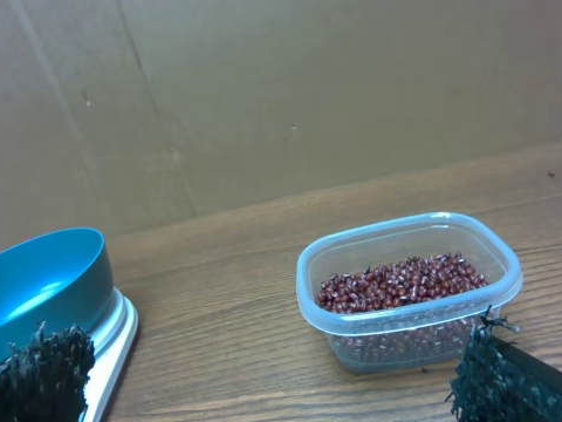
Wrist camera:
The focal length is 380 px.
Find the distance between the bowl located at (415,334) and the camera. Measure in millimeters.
Roughly 261 millimeters from the viewpoint.
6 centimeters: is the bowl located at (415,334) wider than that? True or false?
true
